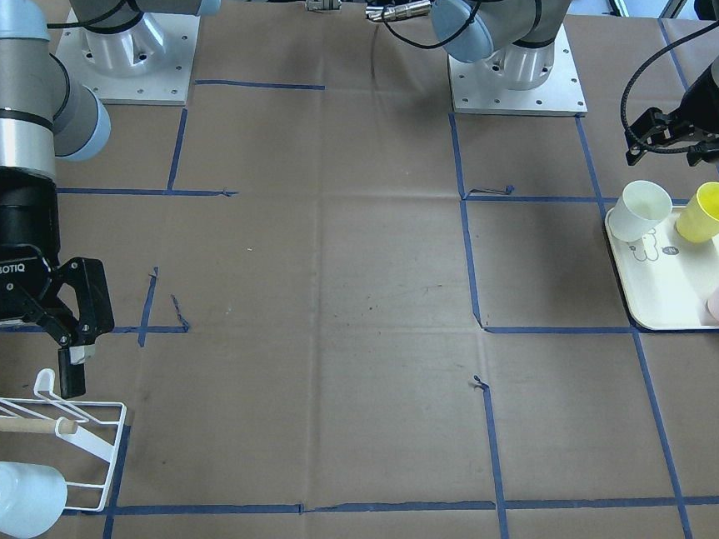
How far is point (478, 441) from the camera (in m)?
0.786
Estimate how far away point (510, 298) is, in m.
0.896
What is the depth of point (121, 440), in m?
0.762
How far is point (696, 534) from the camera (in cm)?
74.3
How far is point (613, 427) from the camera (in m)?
0.803
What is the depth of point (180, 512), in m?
0.724
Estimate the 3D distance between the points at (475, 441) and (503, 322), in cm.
18.2
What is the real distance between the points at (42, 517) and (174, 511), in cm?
15.5
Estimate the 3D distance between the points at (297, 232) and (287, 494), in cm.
39.2
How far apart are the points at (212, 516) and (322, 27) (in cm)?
89.5
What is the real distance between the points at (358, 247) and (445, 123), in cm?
30.6
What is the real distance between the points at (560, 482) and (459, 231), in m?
0.396
